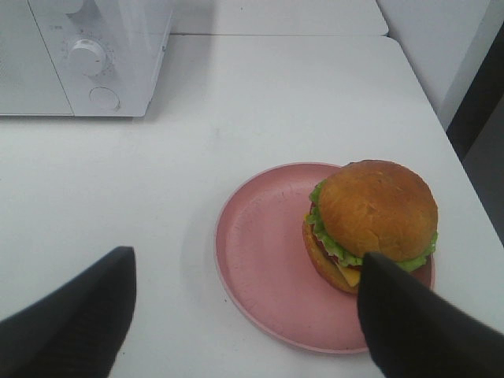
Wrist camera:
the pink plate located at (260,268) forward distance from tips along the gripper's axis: 22.3 centimeters
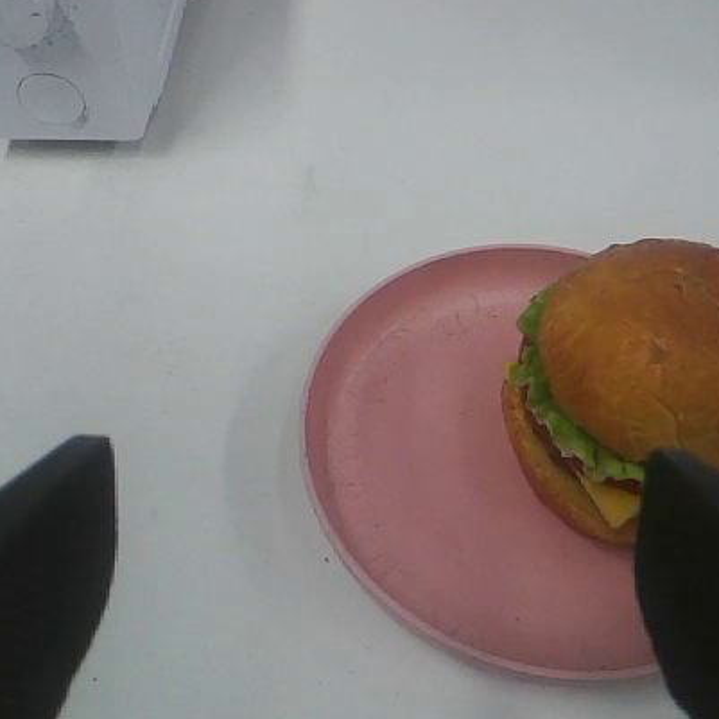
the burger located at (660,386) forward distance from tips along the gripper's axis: 16.3 centimeters
